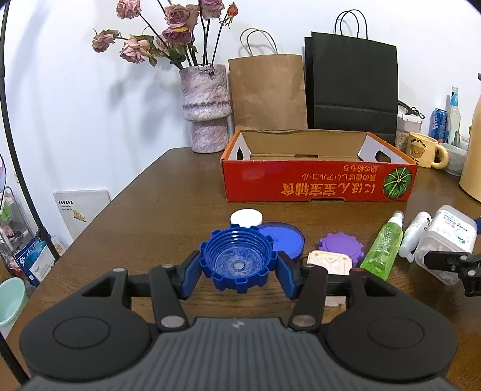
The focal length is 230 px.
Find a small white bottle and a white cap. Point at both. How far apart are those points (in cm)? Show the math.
Small white bottle: pixel (416, 233), depth ≈ 20.8 cm
White cap: pixel (246, 217), depth ≈ 28.8 cm
Gap across the image ≈ 20.7 cm
Depth gap = 28.8 − 20.8 = 8.0 cm
Distance = √(gap across the image² + depth gap²) = √(20.7² + 8.0²) = 22.2 cm
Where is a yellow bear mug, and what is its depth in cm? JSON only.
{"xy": [422, 150], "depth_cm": 44.0}
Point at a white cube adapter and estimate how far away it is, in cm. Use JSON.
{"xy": [331, 262], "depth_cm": 18.5}
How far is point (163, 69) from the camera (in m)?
0.595
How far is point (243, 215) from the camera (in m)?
0.292
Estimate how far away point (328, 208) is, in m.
0.321
